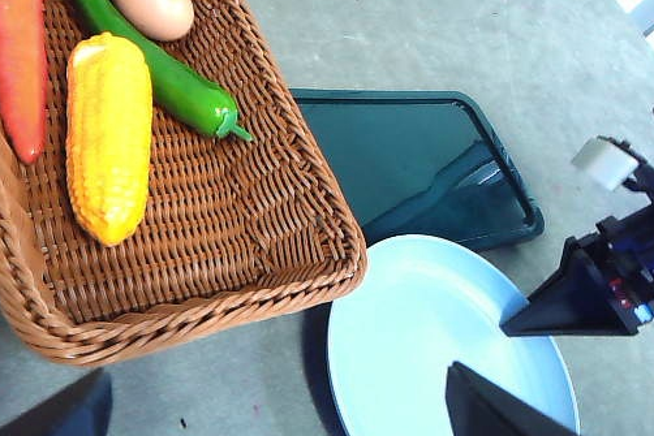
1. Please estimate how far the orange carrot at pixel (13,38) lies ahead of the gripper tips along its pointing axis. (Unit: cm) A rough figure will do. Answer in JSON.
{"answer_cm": 24}
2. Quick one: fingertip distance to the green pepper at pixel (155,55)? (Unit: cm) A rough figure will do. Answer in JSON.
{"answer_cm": 31}
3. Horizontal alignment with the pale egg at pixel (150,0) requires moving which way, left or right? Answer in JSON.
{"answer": "left"}
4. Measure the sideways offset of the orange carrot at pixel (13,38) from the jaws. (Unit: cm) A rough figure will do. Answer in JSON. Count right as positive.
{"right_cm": -15}
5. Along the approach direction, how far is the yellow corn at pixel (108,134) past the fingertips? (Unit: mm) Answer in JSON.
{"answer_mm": 201}
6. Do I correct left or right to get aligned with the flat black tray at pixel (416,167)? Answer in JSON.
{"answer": "right"}
